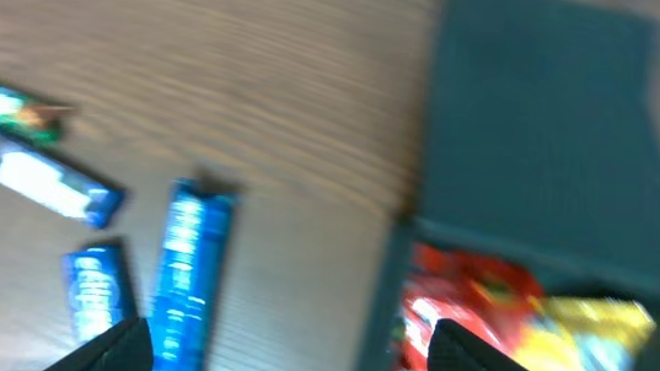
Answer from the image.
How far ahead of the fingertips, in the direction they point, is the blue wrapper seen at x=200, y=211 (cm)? 19.6 cm
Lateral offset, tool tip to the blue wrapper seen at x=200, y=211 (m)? 0.065 m left
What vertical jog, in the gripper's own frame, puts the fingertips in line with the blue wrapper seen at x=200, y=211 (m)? 0.070 m down
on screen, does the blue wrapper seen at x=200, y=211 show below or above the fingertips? above
